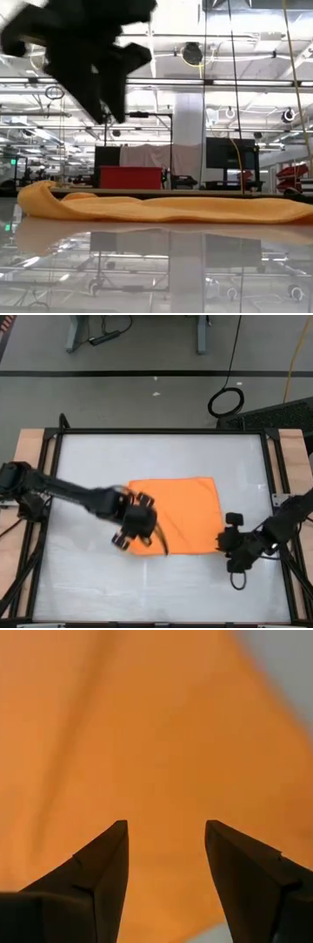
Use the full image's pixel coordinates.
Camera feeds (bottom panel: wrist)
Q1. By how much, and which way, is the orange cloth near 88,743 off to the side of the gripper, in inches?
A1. That's 2 inches to the left.

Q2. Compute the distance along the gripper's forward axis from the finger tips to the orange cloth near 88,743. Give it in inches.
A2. About 5 inches along the axis.

